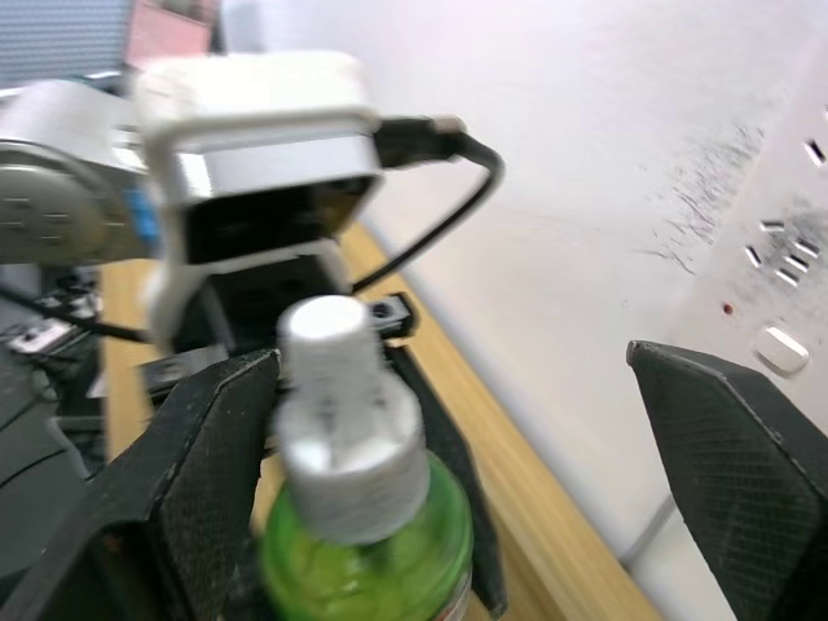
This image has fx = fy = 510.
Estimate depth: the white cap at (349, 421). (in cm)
Roughly 9.0 centimetres.

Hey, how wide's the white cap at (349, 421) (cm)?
About 2.6 centimetres across.

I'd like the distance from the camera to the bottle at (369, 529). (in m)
Somewhere near 0.094 metres.

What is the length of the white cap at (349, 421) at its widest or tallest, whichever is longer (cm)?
close to 4.6 centimetres

